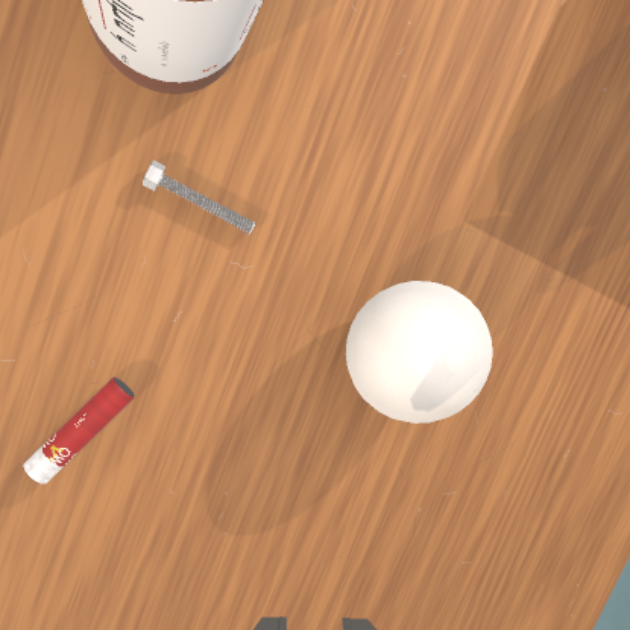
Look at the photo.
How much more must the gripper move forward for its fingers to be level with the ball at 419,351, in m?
about 0.051 meters

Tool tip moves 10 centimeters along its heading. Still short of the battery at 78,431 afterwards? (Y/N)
N

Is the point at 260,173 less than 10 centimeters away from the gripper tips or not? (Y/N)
N

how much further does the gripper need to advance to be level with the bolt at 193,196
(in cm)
about 7.0 centimeters

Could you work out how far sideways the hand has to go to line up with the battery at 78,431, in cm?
7.8 centimeters left

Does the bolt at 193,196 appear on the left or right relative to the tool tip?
left

